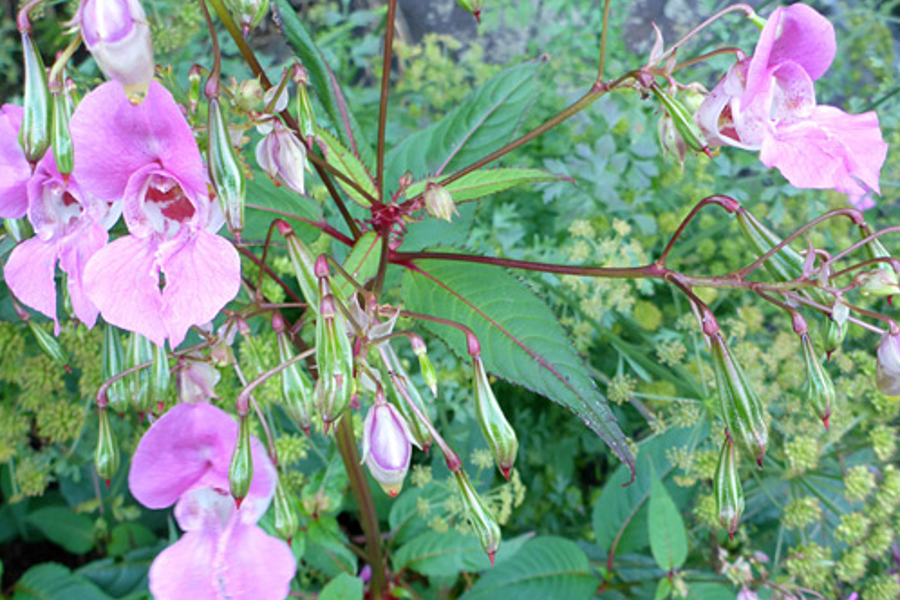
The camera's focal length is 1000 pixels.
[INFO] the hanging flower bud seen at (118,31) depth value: 13.9 cm
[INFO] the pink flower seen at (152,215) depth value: 15.8 cm
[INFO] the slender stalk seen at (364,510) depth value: 22.3 cm
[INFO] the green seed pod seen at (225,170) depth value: 14.8 cm
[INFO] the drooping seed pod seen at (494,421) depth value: 16.1 cm
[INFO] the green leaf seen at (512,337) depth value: 19.3 cm
